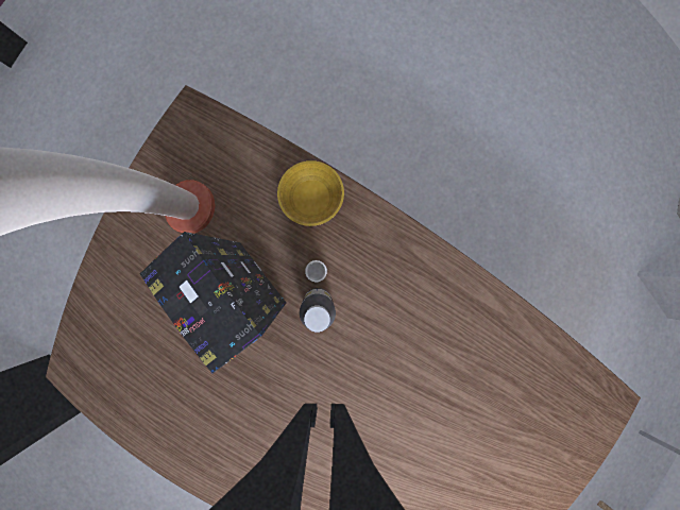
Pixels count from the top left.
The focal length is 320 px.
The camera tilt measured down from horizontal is 86 deg.
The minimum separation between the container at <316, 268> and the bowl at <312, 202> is 5.3 cm.
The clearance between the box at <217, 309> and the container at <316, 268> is 5.4 cm.
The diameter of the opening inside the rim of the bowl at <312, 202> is 9.4 cm.
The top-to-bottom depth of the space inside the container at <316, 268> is 2.3 cm.
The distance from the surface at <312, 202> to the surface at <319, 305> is 19.1 cm.
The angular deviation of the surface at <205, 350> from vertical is 90 deg.
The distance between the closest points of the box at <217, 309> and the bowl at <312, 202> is 8.7 cm.
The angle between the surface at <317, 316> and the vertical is 90 deg.
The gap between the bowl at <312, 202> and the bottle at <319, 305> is 9.6 cm.
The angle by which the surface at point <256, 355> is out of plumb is 90 deg.
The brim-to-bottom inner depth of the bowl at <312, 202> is 3.8 cm.
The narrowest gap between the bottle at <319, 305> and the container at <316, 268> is 1.1 cm.
